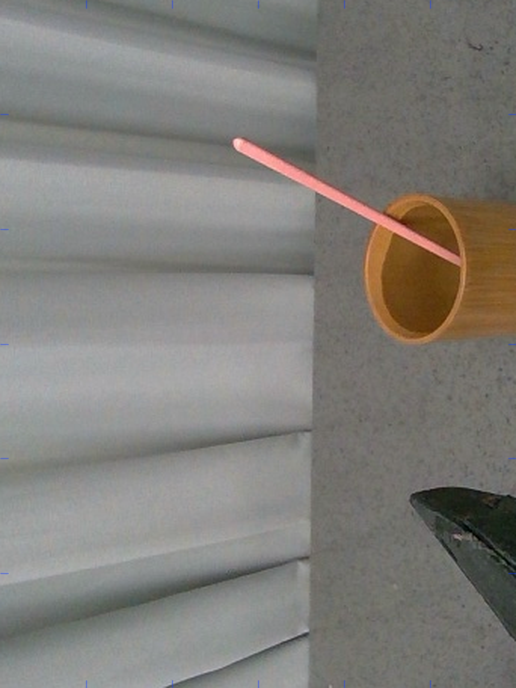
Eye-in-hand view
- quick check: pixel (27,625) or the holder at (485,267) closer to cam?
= holder at (485,267)
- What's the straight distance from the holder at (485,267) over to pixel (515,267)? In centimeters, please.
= 2.3
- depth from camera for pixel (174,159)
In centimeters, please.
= 59.2
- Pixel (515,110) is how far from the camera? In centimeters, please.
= 40.4
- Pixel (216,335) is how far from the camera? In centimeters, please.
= 59.5
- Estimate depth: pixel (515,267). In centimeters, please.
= 30.8
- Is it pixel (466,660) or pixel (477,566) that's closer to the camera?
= pixel (477,566)
